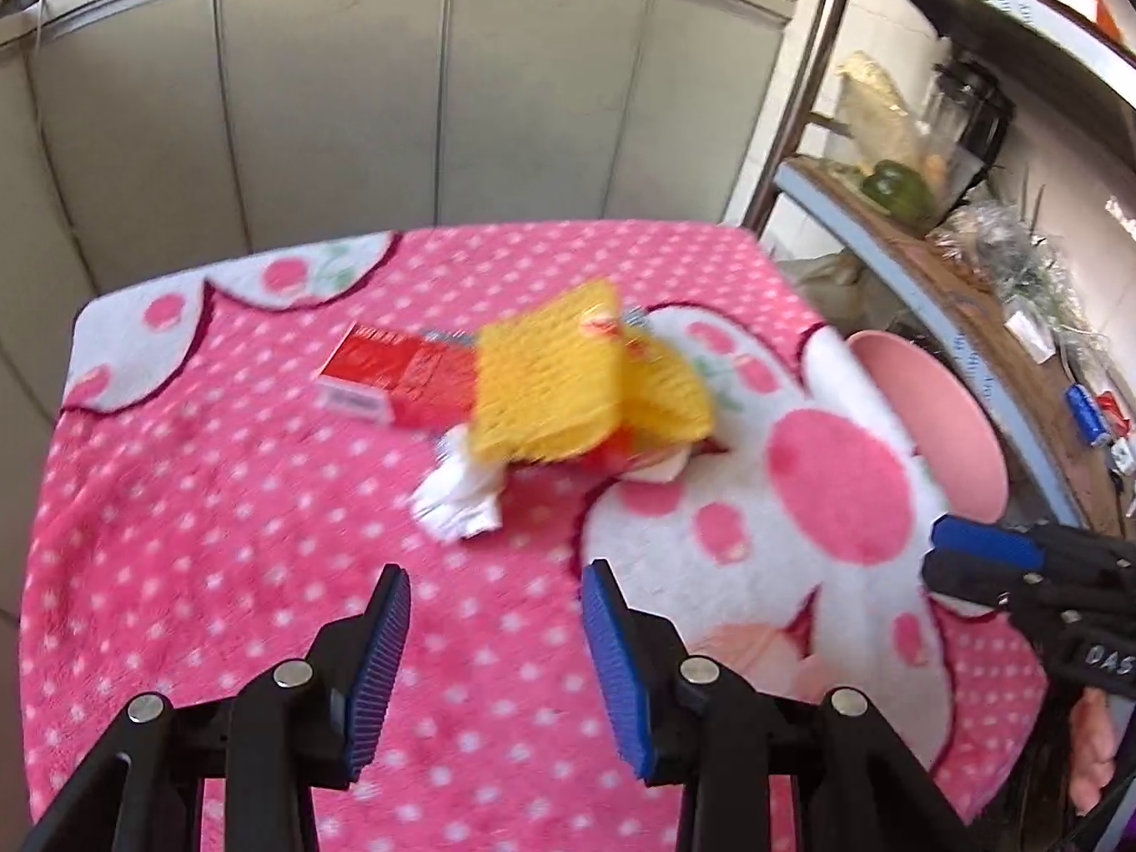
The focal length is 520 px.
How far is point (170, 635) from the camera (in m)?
0.164
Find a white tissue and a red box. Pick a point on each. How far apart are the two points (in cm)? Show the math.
White tissue: pixel (454, 504), depth ≈ 18.5 cm
Red box: pixel (384, 375), depth ≈ 21.4 cm
Offset in the image plane ≈ 6.0 cm
Depth offset = 21.4 − 18.5 = 2.9 cm
Distance = √(offset in the image plane² + depth offset²) = √(6.0² + 2.9²) = 6.7 cm
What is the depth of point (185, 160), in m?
0.708
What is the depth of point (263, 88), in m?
0.662
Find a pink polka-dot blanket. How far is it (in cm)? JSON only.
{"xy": [213, 515], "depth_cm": 19.9}
